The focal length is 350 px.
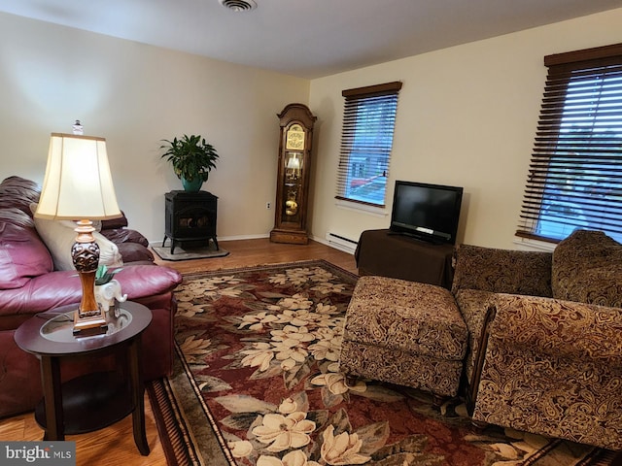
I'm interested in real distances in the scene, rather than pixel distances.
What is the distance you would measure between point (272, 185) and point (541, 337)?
172 inches

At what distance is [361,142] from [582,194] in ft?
8.36

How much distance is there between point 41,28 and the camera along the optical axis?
3.52 metres

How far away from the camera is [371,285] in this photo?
2.20 meters

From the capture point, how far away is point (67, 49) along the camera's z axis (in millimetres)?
3670

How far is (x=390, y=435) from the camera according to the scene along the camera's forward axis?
1.61 metres

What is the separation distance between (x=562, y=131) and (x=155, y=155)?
419 centimetres

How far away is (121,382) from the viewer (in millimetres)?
1561

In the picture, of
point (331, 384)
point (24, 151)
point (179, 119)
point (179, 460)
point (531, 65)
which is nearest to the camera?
point (179, 460)

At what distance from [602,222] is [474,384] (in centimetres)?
178

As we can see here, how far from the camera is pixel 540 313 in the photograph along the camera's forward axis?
139 centimetres

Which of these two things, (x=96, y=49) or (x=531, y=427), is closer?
(x=531, y=427)

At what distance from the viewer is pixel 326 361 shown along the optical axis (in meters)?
2.19

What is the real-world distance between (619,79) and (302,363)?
287 centimetres

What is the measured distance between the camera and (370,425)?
5.46 feet

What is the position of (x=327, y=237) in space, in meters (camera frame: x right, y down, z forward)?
(0.24, 0.06, 5.25)

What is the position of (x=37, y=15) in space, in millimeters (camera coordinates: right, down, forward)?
(-2619, -2088, 3379)

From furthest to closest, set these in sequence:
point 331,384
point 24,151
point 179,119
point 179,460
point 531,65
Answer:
point 179,119, point 24,151, point 531,65, point 331,384, point 179,460

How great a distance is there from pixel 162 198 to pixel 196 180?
0.58 meters

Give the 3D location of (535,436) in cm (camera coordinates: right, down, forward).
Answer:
(106, 96, 167)

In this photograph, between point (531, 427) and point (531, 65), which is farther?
point (531, 65)

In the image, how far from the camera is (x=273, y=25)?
316 cm

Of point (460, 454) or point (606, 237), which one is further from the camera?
point (606, 237)
